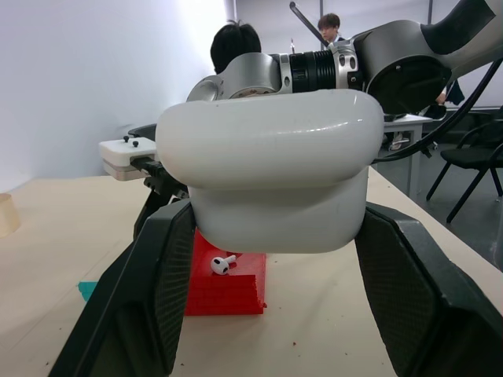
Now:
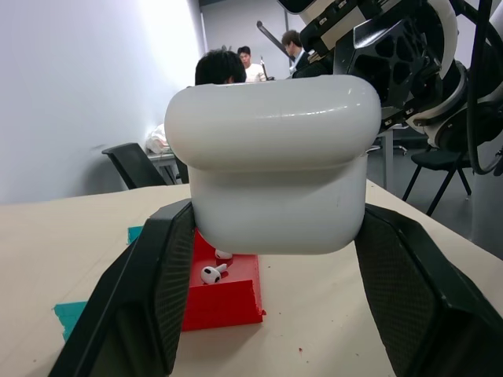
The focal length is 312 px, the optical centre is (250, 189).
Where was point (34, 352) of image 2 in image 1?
[59, 321]
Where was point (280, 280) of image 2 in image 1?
[285, 276]
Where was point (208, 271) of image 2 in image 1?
[217, 261]
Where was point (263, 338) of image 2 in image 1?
[262, 330]
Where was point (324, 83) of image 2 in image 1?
moved
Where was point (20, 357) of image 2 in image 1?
[47, 324]
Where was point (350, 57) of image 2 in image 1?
moved
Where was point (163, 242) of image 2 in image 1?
on the gripper
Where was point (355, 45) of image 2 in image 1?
moved
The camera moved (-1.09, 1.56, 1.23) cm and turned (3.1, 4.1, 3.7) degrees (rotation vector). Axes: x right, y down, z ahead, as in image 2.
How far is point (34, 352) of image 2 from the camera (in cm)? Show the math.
Match in image 1: (59, 321)
Lens distortion: small
Without the rotation = (59, 321) rotated by (-3.1, -4.1, -3.7) degrees = (31, 362)
Disparity in y = 362 - 352 = 10 px
Pixels from centre = 362 - 189 = 173 px
Depth = (focal length × move down - pixels from centre × move ahead) / disparity = (312 × 1.56 - 173 × 1.23) / 10 = (486.72 - 212.79) / 10 = 273.93 / 10 = 27.4 cm
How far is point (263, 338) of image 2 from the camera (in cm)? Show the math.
Match in image 1: (262, 330)
Lens distortion: small
Without the rotation = (262, 330) rotated by (-3.1, -4.1, -3.7) degrees = (250, 350)
Disparity in x = 250 - 263 = -13 px
Pixels from centre = 250 - 250 = 0 px
Depth = (focal length × move right - pixels from centre × move ahead) / disparity = (312 × (-1.09) - 0 × 1.23) / (-13) = (-340.08 - 0) / (-13) = -340.08 / (-13) = 26.2 cm
